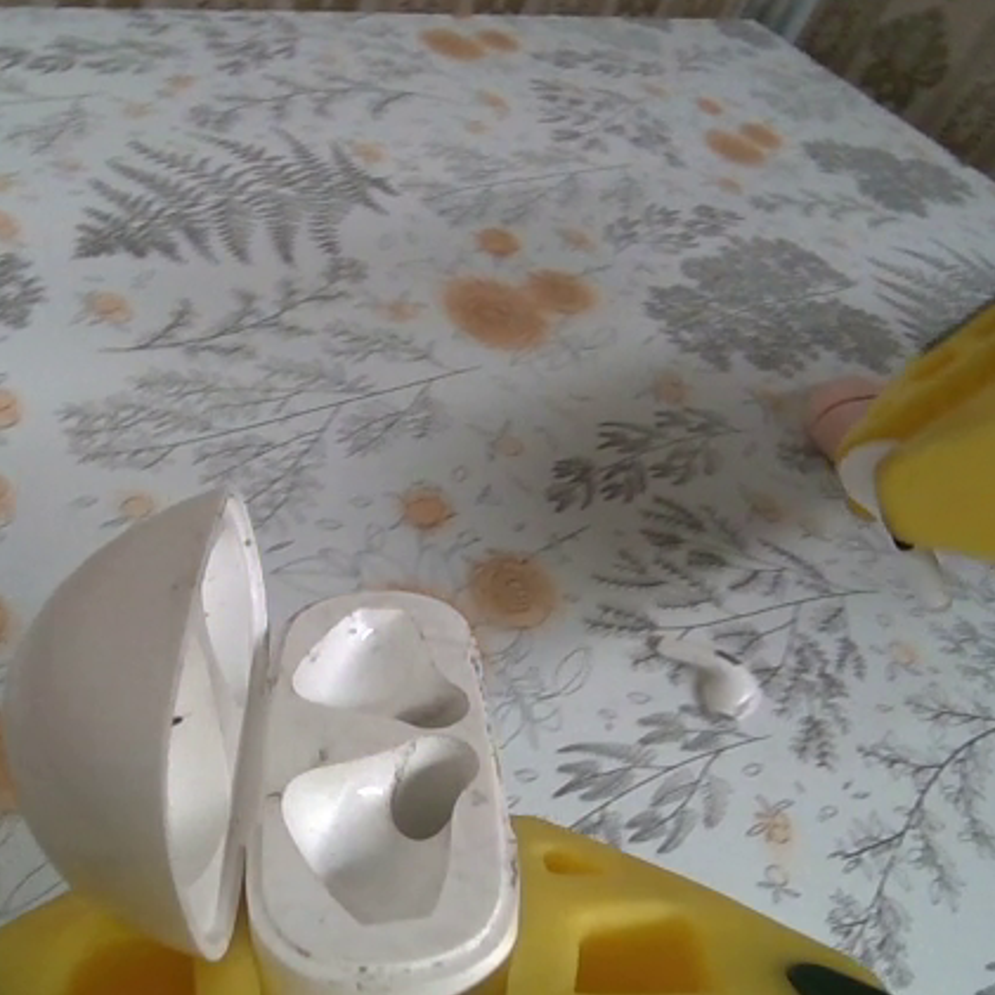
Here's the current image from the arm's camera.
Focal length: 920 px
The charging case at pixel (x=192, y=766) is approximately 4.1 centimetres in width.
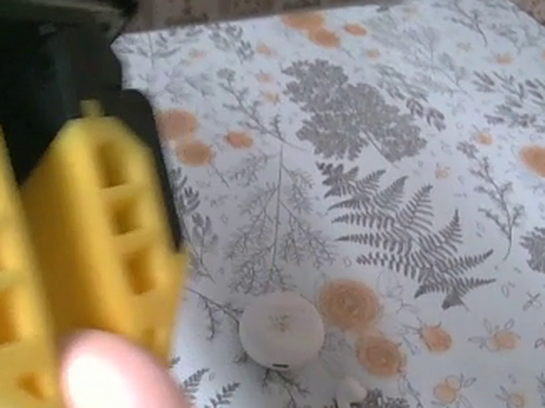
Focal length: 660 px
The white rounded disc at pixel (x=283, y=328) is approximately 4.8 centimetres in width.
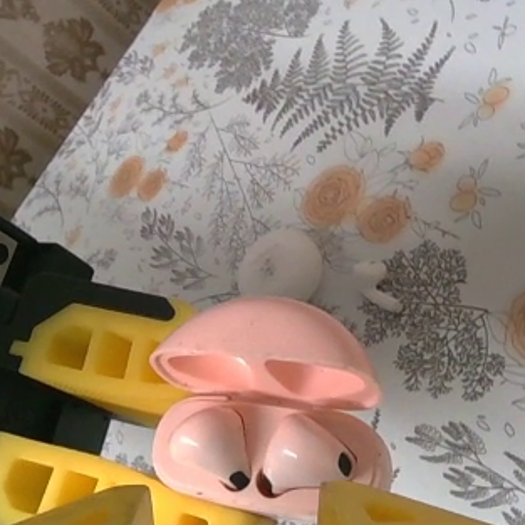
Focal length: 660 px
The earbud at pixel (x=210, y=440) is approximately 1.5 centimetres in width.
